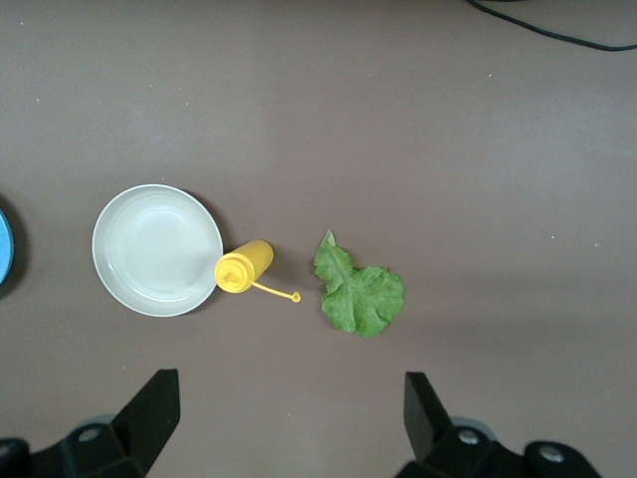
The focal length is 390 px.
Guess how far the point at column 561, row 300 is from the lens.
573 mm

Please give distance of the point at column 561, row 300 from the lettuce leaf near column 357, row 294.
307 mm

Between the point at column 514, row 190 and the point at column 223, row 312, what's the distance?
471 mm

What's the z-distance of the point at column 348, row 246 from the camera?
577 mm

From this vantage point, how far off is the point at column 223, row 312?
600 mm

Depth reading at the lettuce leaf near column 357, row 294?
571 mm

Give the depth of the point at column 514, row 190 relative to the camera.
554 mm

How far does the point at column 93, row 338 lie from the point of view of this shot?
616 mm

